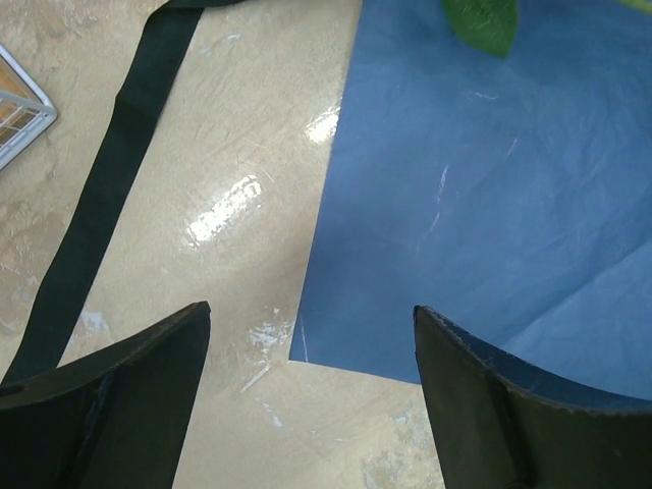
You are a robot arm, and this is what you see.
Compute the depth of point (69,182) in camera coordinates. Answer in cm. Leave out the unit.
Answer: 22.8
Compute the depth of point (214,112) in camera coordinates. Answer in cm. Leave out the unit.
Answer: 22.6
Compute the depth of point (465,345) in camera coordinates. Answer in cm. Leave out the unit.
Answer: 10.2
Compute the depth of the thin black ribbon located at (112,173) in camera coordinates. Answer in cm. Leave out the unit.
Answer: 22.8
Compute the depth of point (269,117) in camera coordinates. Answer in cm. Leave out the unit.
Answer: 22.7
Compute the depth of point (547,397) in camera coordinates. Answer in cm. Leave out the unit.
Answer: 6.7
